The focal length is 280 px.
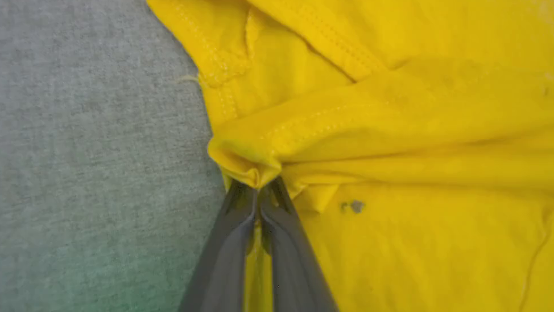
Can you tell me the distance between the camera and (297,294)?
0.063m

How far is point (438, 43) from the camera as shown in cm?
15.3

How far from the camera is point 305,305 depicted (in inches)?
2.39

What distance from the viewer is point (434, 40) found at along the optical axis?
0.152 metres

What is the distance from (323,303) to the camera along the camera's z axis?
60 mm
